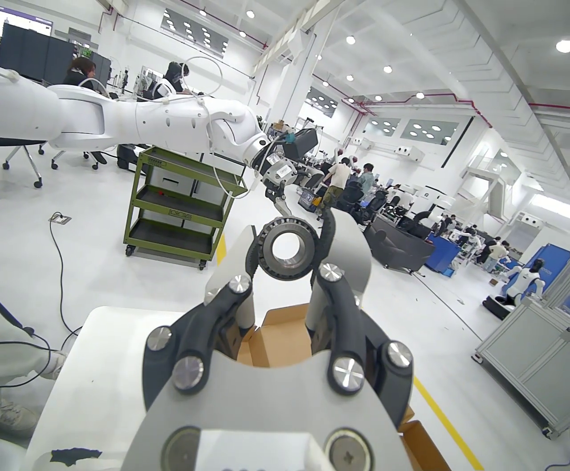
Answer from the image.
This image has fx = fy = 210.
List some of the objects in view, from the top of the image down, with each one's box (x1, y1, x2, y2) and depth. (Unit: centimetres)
1. white humanoid robot: [0, 68, 413, 471]; 5.1 cm
2. green tool cart: [123, 147, 247, 270]; 149.9 cm
3. office chair: [51, 151, 107, 170]; 226.3 cm
4. office chair: [334, 182, 364, 212]; 360.0 cm
5. office chair: [351, 190, 387, 225]; 386.6 cm
6. black sofa: [364, 217, 435, 274]; 299.0 cm
7. blue box: [425, 233, 460, 273]; 359.1 cm
8. white humanoid robot: [462, 233, 483, 258]; 480.7 cm
9. brown cardboard box: [237, 304, 451, 471]; 57.5 cm

